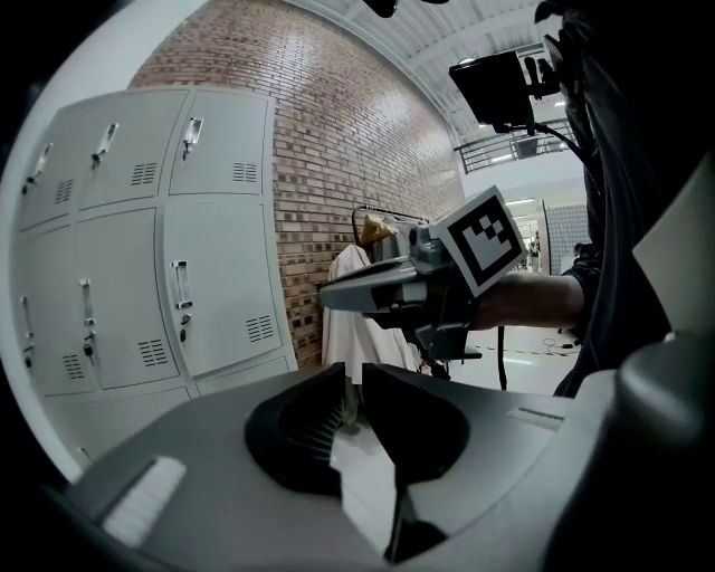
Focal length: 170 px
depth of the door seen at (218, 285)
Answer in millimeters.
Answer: 351 mm
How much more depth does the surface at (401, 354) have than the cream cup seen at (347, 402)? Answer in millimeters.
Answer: I can't tell, because I don't see any cream cup.
